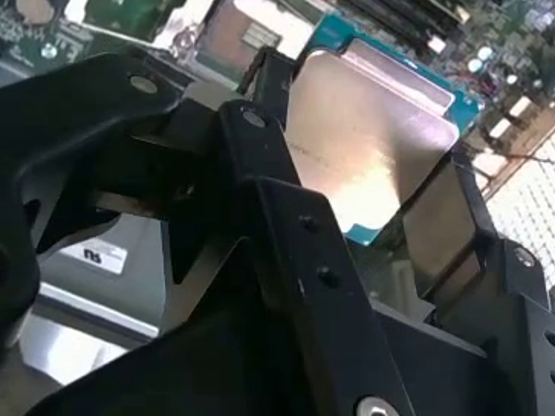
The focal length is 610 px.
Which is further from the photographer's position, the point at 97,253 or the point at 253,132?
the point at 97,253

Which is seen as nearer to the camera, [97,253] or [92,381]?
[92,381]

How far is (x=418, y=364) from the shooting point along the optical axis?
0.272 ft

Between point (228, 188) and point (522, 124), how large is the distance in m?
0.300

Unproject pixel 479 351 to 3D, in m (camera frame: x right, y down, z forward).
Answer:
(0.031, 0.022, 0.093)

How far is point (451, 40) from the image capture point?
32.2cm

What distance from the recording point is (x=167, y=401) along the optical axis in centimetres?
6.7

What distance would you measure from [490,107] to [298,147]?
254 mm

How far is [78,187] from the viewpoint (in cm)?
9.6

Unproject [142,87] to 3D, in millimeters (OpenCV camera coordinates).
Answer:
(-23, -21, 104)

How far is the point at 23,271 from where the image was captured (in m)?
0.068

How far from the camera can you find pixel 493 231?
124mm

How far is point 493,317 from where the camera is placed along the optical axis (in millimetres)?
101

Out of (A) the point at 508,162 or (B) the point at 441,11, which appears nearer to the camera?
(B) the point at 441,11

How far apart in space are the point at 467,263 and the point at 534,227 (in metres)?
0.210

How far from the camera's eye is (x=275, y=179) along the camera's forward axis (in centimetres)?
9.6

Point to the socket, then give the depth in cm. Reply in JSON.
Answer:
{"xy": [253, 29], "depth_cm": 34.0}
